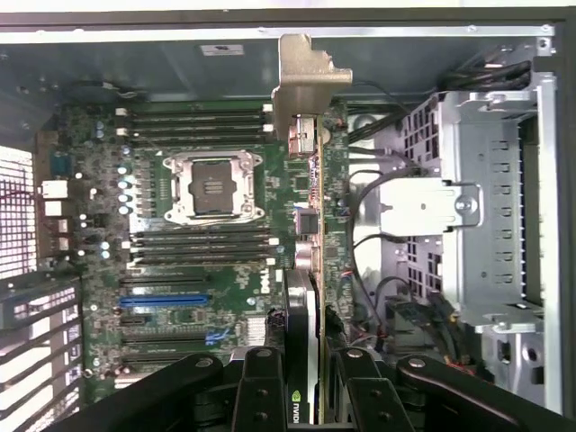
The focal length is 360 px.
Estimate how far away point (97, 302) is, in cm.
37.0
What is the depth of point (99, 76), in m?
0.300
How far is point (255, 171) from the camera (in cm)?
37.3
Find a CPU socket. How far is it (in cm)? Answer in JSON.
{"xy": [212, 182], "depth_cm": 36.9}
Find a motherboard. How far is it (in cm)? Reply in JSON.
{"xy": [196, 207], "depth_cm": 36.9}
